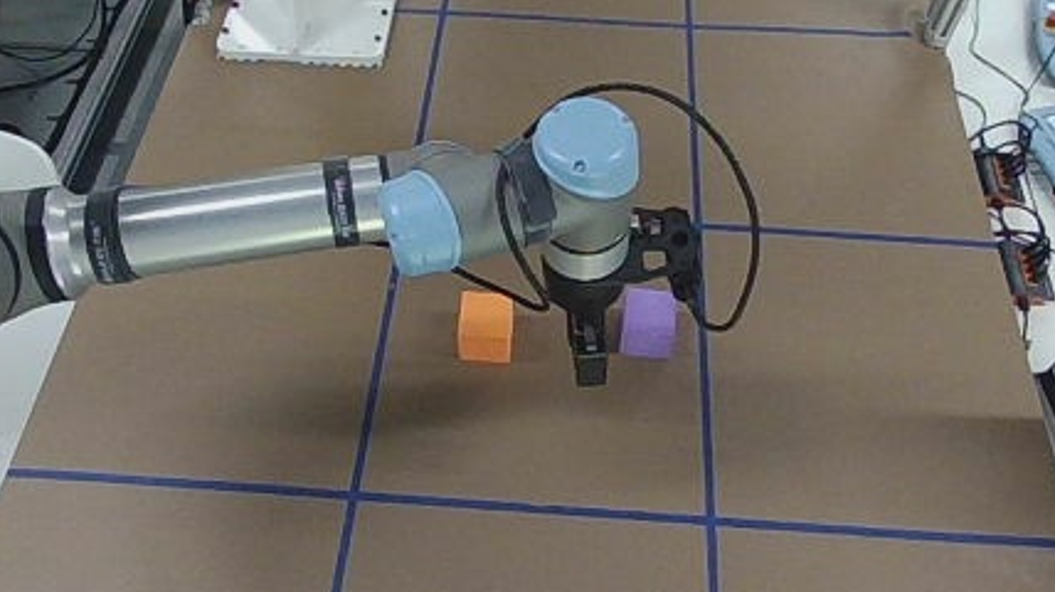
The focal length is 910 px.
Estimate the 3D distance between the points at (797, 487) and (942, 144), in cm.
58.5
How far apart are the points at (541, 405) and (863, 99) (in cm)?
69.7
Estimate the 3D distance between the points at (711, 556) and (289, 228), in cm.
57.4
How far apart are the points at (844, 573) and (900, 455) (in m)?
0.161
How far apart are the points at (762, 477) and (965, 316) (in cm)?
35.5
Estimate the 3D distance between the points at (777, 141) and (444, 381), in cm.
60.1
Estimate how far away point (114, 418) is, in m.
1.069
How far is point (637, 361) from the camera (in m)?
1.115
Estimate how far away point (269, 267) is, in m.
1.187
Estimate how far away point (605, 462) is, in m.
1.040
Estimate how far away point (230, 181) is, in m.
0.753
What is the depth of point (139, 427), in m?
1.061
